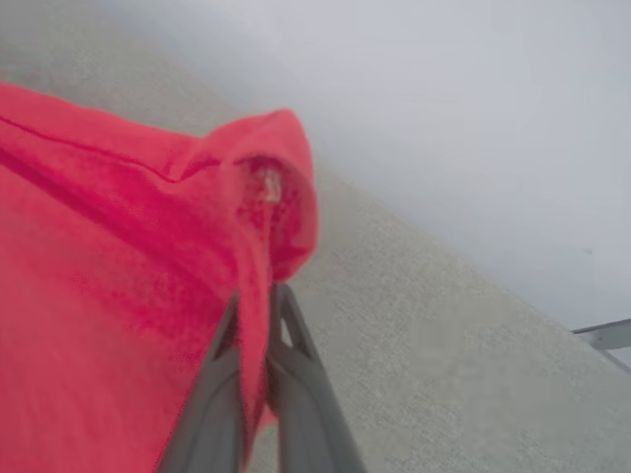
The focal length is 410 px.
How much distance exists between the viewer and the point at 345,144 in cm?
50.4

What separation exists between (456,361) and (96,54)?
408mm

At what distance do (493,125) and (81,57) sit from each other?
390 mm

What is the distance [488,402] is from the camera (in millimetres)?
319

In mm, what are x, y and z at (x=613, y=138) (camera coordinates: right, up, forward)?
(240, 81, 364)

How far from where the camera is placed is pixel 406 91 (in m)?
0.412

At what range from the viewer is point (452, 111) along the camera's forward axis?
1.343ft

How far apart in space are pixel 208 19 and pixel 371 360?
392 mm

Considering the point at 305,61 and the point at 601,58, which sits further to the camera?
the point at 305,61

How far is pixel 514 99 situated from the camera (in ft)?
1.232

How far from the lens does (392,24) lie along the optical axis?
0.363 meters

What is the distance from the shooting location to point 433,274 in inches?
13.76

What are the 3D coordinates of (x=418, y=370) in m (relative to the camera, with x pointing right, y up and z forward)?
(0.072, -0.096, 0.311)

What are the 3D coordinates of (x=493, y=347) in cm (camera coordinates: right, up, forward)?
(13.4, -8.5, 33.8)

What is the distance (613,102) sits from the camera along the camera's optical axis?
1.119ft

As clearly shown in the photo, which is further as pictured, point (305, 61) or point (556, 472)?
point (305, 61)

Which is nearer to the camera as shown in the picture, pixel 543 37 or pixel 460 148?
pixel 543 37

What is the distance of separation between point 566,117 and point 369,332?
0.246 m

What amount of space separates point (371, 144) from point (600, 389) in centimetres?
30.6

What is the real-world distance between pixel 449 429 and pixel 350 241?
149mm

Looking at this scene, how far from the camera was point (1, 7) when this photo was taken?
35.1cm
